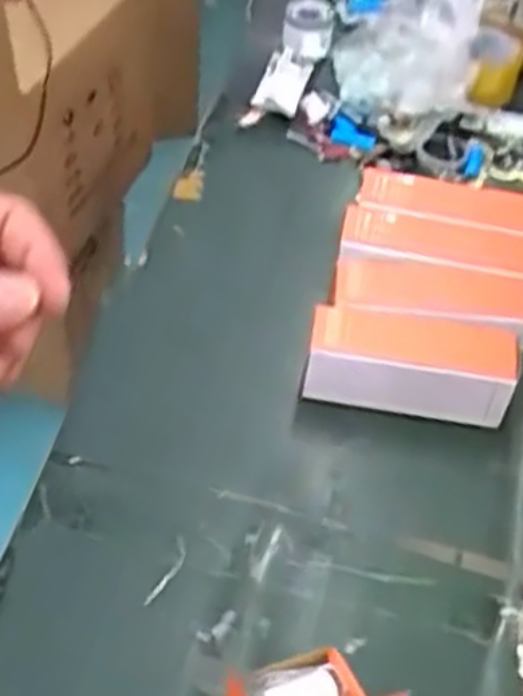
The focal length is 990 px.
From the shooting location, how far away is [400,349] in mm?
849

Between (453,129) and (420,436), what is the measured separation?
1.441ft

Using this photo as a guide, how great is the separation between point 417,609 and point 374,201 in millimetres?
429

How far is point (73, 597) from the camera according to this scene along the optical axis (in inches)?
29.22

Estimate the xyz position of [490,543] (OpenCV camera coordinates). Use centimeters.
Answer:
(18.6, 16.0, 79.8)

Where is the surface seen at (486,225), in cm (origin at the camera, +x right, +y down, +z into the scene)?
(21.5, -11.6, 95.7)

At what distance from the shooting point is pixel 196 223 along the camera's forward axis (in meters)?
1.15

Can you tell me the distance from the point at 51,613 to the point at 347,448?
29.2 cm

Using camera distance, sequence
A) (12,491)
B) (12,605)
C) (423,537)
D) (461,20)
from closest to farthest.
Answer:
(12,605) → (423,537) → (461,20) → (12,491)

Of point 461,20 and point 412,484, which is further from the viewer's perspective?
point 461,20

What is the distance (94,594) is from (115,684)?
0.08 metres

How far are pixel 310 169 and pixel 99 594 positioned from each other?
0.57 metres

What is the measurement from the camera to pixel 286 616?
0.74 m

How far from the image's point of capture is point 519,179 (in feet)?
3.60

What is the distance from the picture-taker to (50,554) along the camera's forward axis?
763 mm

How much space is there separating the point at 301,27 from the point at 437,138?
0.723ft

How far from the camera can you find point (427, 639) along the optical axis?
743mm

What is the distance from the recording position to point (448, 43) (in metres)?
1.14

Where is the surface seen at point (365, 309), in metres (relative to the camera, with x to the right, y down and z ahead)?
(0.093, -0.034, 0.890)

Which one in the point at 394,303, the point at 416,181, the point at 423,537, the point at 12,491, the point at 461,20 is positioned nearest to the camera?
the point at 423,537

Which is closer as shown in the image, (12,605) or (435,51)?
(12,605)

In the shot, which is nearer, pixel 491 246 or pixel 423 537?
pixel 423 537

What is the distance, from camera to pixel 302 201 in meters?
1.10
